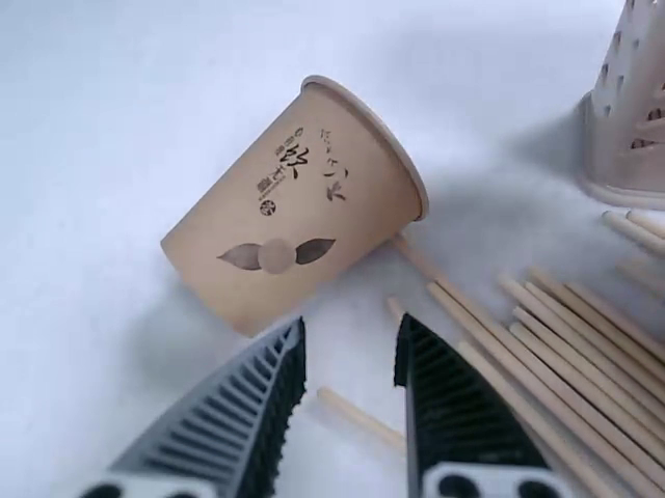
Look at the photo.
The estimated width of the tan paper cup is 5 centimeters.
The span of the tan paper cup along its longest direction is 8 centimeters.
